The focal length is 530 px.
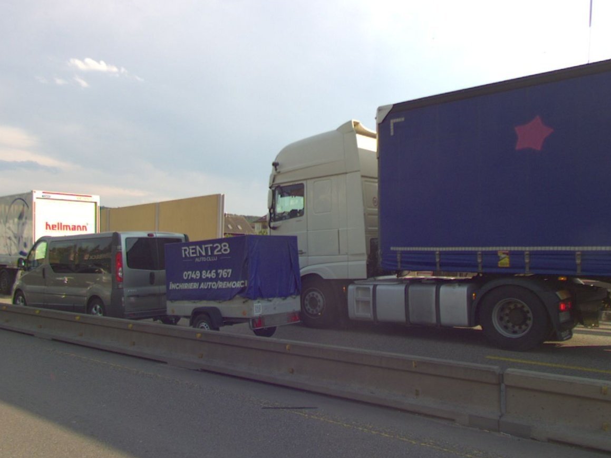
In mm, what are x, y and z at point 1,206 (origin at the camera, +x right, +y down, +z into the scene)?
(-11735, -835, 19777)

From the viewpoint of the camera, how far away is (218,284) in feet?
26.7

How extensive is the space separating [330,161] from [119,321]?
4.86 m

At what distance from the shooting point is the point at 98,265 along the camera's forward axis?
9847mm

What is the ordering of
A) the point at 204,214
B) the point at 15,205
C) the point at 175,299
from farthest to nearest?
1. the point at 204,214
2. the point at 15,205
3. the point at 175,299

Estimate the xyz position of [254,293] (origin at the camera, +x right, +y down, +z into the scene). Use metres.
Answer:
(-0.75, 0.93, 7.66)

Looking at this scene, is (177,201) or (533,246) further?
(177,201)

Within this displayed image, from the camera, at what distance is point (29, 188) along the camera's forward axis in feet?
58.9

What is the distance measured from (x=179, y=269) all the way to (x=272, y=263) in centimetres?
292

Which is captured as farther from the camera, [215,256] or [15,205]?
[15,205]

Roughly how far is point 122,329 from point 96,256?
295 cm

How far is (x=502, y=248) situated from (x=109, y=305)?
6820 millimetres

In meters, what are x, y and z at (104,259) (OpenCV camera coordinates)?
(-3.86, 0.57, 9.93)

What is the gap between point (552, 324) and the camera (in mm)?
7935

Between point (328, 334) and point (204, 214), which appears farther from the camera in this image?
point (204, 214)

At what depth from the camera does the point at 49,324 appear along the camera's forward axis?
360 inches

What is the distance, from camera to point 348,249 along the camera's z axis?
9.87 meters

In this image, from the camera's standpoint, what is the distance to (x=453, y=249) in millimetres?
8612

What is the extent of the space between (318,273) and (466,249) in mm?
2423

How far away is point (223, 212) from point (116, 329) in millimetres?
17157

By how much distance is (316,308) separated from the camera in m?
7.81

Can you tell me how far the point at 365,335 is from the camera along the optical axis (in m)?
9.48

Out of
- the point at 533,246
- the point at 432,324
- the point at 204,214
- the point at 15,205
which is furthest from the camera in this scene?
the point at 204,214
